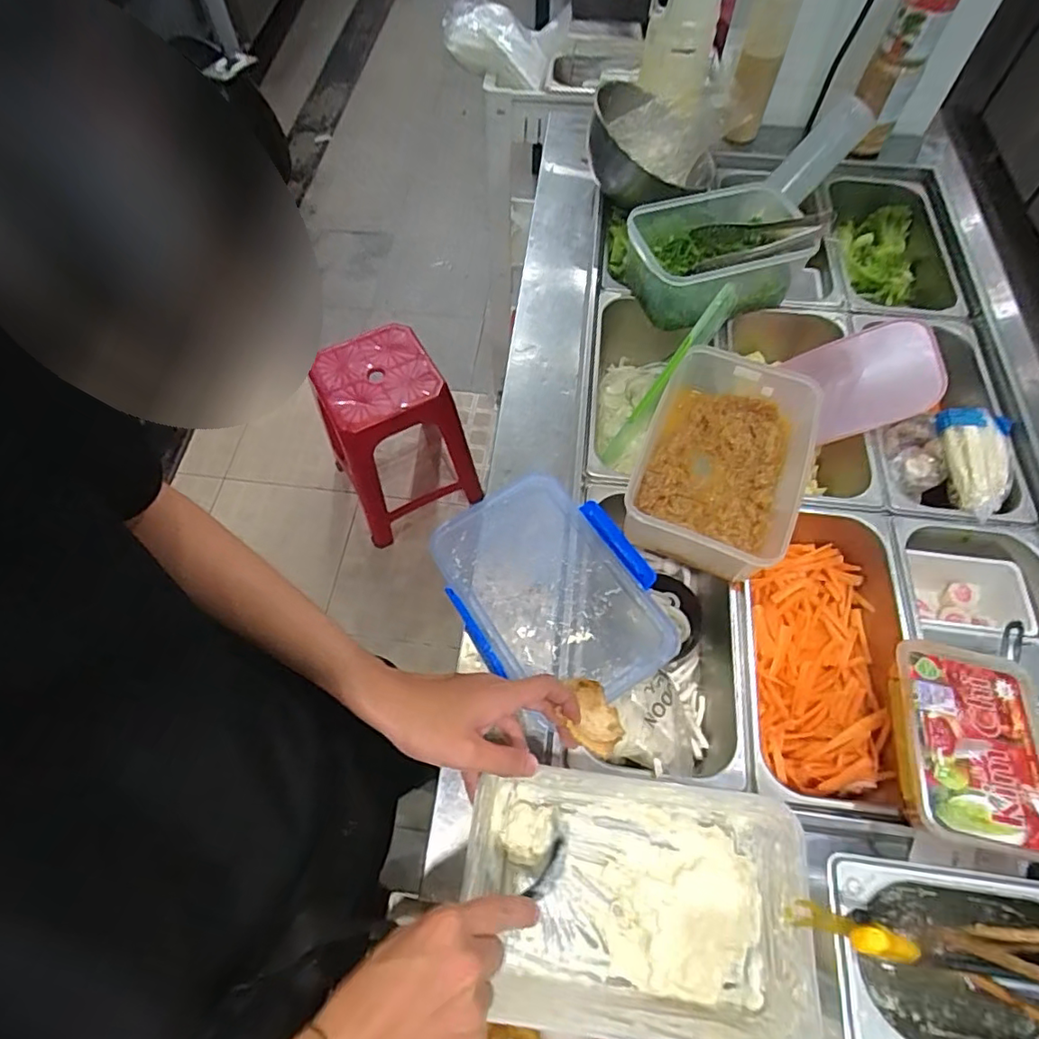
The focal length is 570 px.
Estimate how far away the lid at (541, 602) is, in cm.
60.5
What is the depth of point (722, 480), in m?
0.620
